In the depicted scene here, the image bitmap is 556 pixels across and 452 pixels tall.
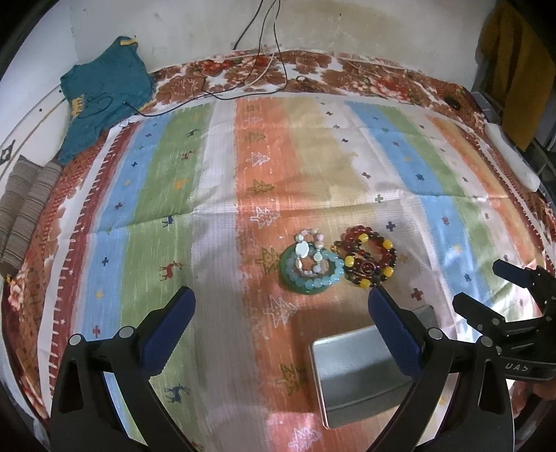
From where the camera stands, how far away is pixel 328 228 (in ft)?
1.002

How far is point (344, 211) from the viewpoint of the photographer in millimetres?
320

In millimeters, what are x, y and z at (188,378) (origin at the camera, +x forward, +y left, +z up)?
(182, 106, -169)

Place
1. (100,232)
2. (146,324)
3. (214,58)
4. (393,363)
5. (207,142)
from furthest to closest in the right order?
(214,58), (207,142), (100,232), (393,363), (146,324)

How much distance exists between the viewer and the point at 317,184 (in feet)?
1.145

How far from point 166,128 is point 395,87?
843 mm

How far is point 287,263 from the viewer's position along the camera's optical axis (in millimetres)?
272

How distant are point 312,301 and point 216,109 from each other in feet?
1.666

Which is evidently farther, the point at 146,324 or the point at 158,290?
the point at 158,290

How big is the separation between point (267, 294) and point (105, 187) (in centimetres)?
41.2

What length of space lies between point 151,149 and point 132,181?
0.325 feet

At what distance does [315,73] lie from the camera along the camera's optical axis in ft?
2.030

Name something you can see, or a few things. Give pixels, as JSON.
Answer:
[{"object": "teal garment", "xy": [104, 90]}]

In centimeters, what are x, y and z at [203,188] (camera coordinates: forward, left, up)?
(33.4, 13.0, 6.7)

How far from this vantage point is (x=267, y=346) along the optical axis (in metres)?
0.212

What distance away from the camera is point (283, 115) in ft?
1.526

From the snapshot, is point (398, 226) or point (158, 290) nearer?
point (158, 290)

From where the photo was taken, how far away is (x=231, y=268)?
26.3 centimetres
